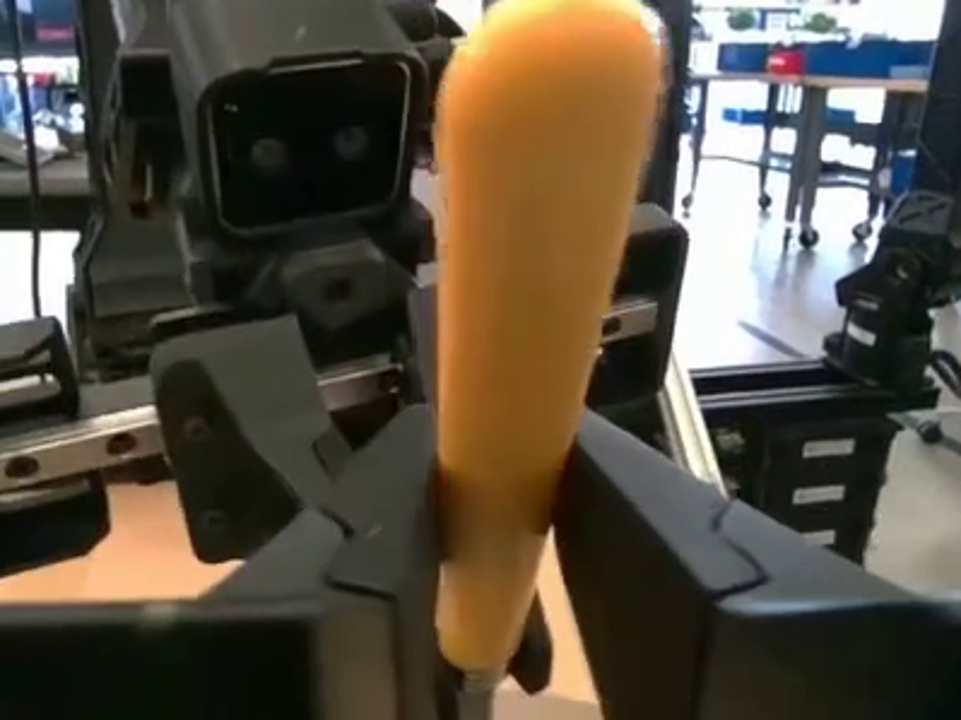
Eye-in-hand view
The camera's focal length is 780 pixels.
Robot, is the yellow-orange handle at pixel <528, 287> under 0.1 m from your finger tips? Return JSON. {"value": true}
